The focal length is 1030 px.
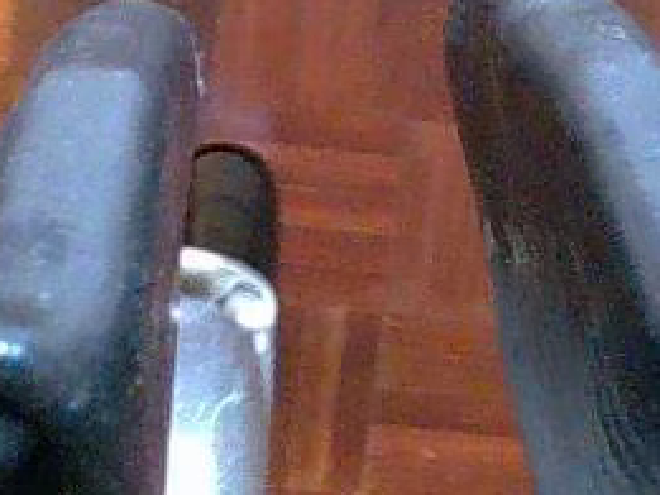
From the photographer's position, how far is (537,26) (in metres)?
0.078

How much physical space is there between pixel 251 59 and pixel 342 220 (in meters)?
0.125

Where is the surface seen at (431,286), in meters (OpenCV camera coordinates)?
(0.067, 0.026, 0.698)

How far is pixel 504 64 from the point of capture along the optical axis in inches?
3.19

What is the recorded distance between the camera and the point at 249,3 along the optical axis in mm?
651

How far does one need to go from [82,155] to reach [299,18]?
0.607m

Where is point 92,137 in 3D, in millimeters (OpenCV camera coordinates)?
(-16, -7, 67)

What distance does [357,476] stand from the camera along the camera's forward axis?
725mm

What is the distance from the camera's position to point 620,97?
69mm

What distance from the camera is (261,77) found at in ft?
2.161

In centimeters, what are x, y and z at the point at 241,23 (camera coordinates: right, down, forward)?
(-6.0, -14.8, 65.4)

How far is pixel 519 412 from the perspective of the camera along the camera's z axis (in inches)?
3.32

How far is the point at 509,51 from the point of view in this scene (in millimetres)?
80

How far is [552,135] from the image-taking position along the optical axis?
0.072 meters
